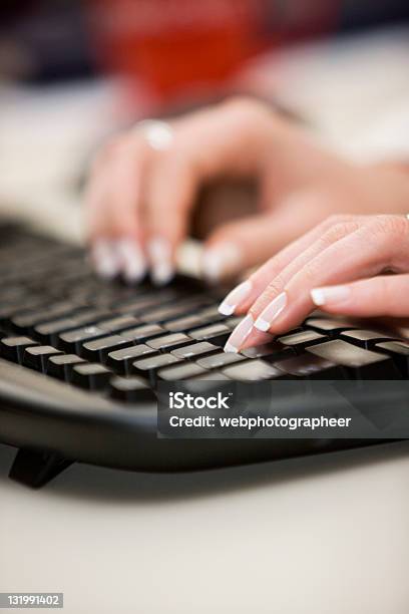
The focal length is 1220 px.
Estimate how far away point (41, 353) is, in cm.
48.2
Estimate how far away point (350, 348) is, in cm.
47.2
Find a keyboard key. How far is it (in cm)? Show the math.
Location: (356, 360)
Opposite edges: (308, 347), (397, 373)
Apparent size = √((397 - 308)² + (373 - 347)²) = 93 px
True size ≈ 3.5 cm
Distance from the camera = focal length · true size / apparent size = 1220 · 3.5 / 93 = 45.9 cm
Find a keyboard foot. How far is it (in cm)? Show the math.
Location: (37, 468)
Opposite edges: (10, 471), (73, 462)
Apparent size = √((73 - 10)² + (471 - 462)²) = 64 px
True size ≈ 2.5 cm
Distance from the camera = focal length · true size / apparent size = 1220 · 2.5 / 64 = 47.7 cm
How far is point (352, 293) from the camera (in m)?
0.485
